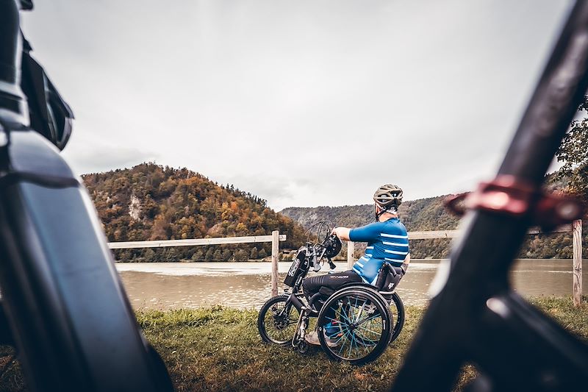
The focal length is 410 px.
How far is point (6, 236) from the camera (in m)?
0.86
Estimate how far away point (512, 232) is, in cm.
80.5
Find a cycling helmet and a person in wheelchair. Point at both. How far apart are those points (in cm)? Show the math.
Cycling helmet: at (387, 198), depth ≈ 327.0 cm
Person in wheelchair: at (375, 250), depth ≈ 316.9 cm
Offset across the image ≈ 41.4 cm
Depth offset = 327.0 - 316.9 = 10.1 cm
Straight-line distance = √(offset across the image² + depth offset²) = √(41.4² + 10.1²) = 42.6 cm
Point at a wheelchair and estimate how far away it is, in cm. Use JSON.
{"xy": [335, 310], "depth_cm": 314.3}
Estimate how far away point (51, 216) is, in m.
0.88
